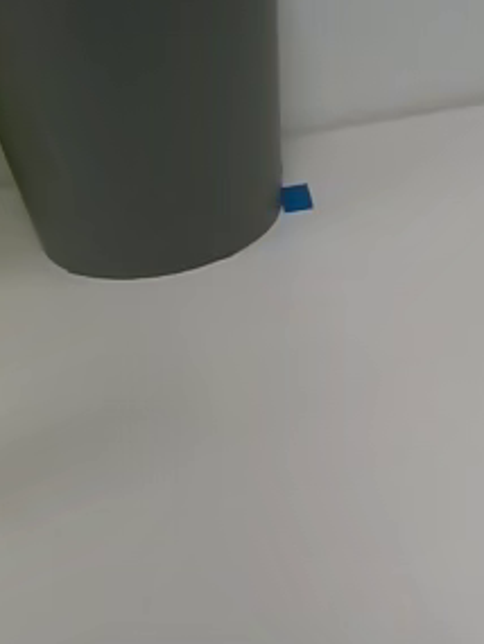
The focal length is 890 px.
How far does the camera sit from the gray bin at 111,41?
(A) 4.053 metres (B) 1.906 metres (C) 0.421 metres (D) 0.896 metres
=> (C) 0.421 metres
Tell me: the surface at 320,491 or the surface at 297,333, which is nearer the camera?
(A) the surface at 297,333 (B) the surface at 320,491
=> (B) the surface at 320,491
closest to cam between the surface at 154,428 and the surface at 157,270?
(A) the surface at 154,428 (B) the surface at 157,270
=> (A) the surface at 154,428
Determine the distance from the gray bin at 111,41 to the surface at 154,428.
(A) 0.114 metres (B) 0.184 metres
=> (B) 0.184 metres
